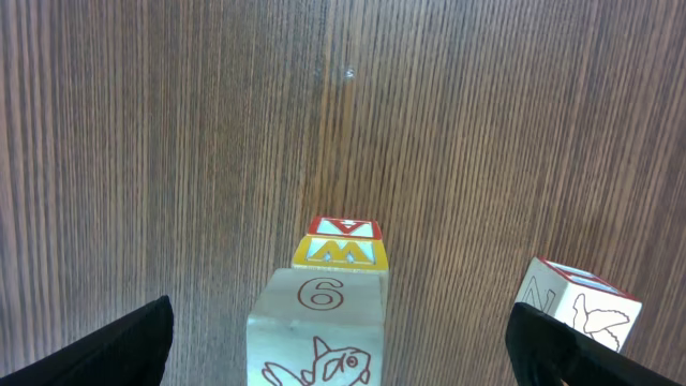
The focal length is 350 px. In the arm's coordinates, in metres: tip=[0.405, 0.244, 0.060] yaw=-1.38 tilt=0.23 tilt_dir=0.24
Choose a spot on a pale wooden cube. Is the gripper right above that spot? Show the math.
Pale wooden cube: at (315, 320)
Spot straight below the gripper: (339, 319)
Offset right in the picture ≈ -0.004 m
Offset up in the picture ≈ 0.009 m
Picture right, in the arm's axes = (cos(yaw), sin(yaw)) = (cos(-1.38), sin(-1.38)) = (0.190, -0.982)
Picture up, in the arm's axes = (-sin(yaw), cos(yaw)) = (0.982, 0.190)
Move = offset right · picture right + offset up · picture up = -0.004 · (0.190, -0.982) + 0.009 · (0.982, 0.190) = (0.008, 0.006) m
Goal = tip + move = (0.405, 0.244) + (0.008, 0.006) = (0.413, 0.250) m
Distance to move = √(0.008² + 0.006²) = 0.010 m
Lined up (within 0.02 m)? 0.010 < 0.02, so yes
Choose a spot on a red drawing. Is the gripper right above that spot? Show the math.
Red drawing: at (319, 298)
Spot straight below the gripper: (339, 319)
Offset right in the picture ≈ -0.004 m
Offset up in the picture ≈ 0.009 m
Picture right, in the arm's axes = (cos(yaw), sin(yaw)) = (cos(-1.38), sin(-1.38)) = (0.190, -0.982)
Picture up, in the arm's axes = (-sin(yaw), cos(yaw)) = (0.982, 0.190)
Move = offset right · picture right + offset up · picture up = -0.004 · (0.190, -0.982) + 0.009 · (0.982, 0.190) = (0.008, 0.006) m
Goal = tip + move = (0.405, 0.244) + (0.008, 0.006) = (0.413, 0.250) m
Distance to move = √(0.008² + 0.006²) = 0.010 m
Lined up (within 0.02 m)? 0.010 < 0.02, so yes
